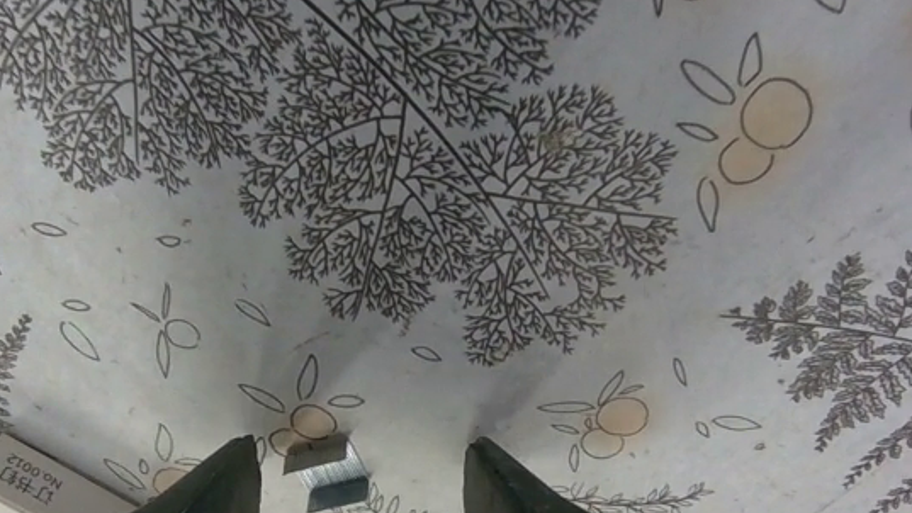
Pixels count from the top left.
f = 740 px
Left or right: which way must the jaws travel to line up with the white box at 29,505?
left
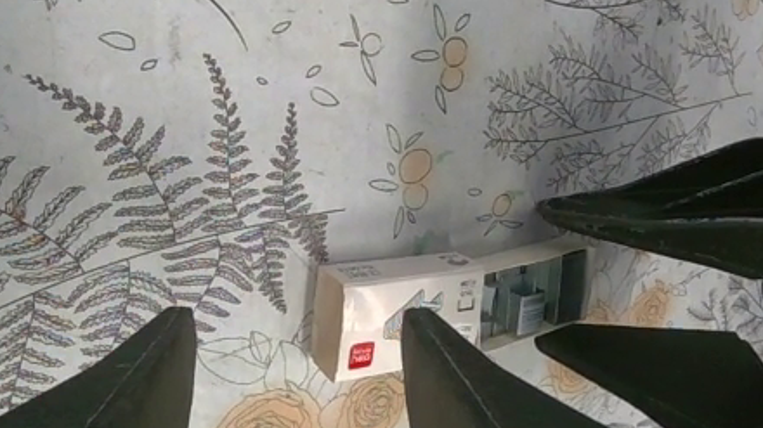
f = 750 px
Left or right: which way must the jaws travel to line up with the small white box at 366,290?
right
